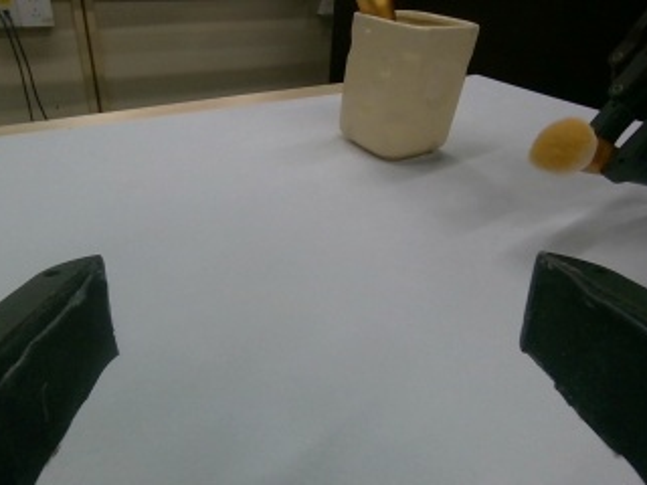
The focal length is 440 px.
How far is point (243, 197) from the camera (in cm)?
31.9
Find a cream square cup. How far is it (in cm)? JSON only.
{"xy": [411, 51], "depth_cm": 32.9}
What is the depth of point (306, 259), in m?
0.260
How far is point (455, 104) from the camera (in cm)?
37.7
